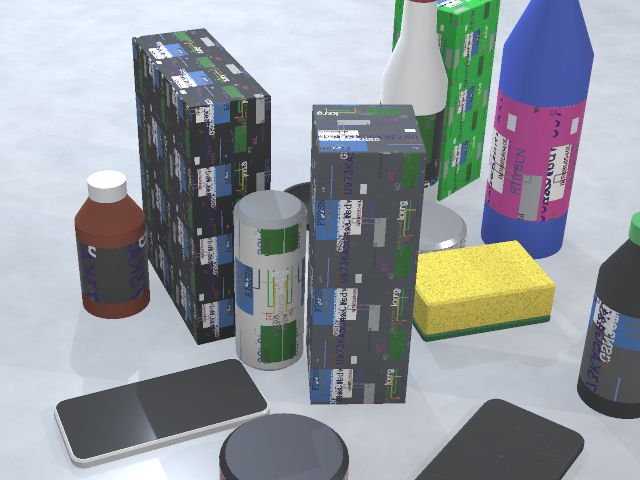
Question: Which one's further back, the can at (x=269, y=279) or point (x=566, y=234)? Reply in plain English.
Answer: The more distant is point (x=566, y=234).

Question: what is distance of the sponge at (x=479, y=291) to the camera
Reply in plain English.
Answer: 87.6 centimeters from the camera.

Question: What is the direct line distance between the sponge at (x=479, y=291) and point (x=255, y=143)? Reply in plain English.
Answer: That's roughly 22.2 centimeters.

